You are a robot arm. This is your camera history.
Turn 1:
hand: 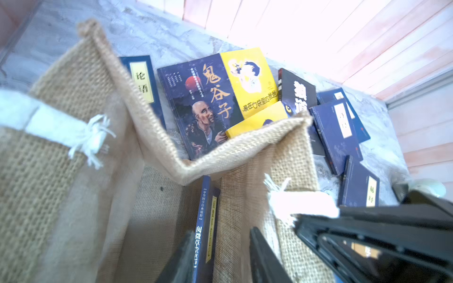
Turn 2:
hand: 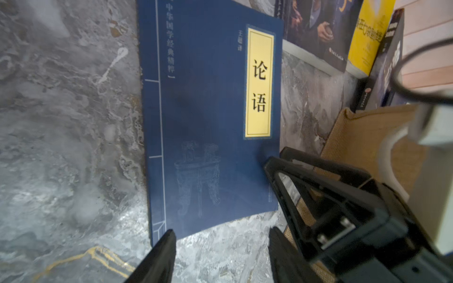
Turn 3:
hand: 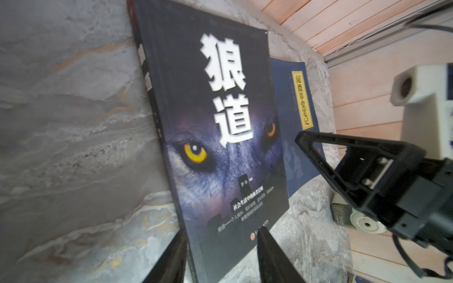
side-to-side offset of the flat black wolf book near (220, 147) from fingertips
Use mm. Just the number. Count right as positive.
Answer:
-2
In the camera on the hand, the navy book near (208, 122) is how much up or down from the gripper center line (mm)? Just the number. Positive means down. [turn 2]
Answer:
-42
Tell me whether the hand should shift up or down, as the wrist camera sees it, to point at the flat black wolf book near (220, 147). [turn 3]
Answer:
up
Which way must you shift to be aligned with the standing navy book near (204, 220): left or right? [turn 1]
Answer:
left
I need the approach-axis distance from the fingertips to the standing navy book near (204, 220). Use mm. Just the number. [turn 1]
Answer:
50
